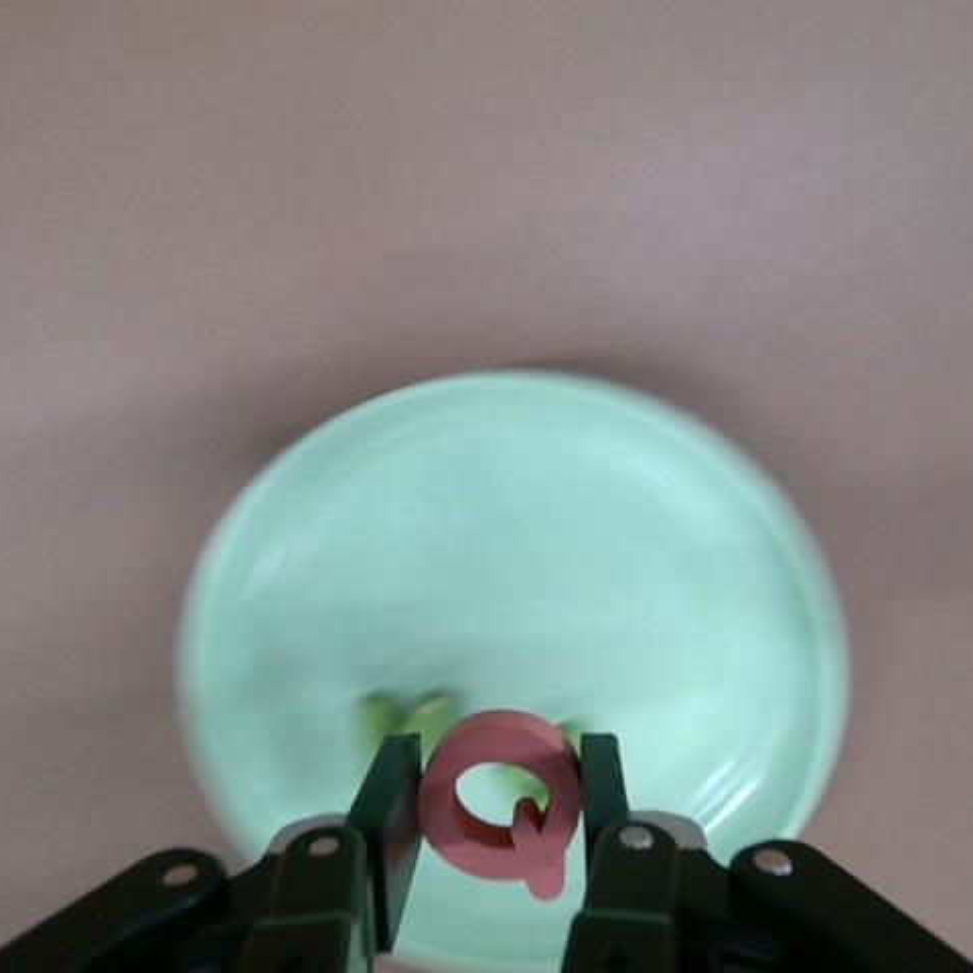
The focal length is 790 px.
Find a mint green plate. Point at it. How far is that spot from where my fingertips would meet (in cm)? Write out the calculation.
Where the fingertips would meet: pixel (498, 775), depth ≈ 16.4 cm
Mint green plate: pixel (538, 542), depth ≈ 24.8 cm
Ahead = object depth - fingertip depth = 24.8 - 16.4 = 8.4 cm
Right of the fingertips ≈ 0.7 cm
Down from the fingertips ≈ -4.3 cm
Distance = √(ahead² + right² + down²) = √(8.4² + 0.7² + (-4.3)²) = 9.5 cm
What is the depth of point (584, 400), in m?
0.223
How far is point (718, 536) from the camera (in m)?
0.240
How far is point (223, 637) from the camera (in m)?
0.242
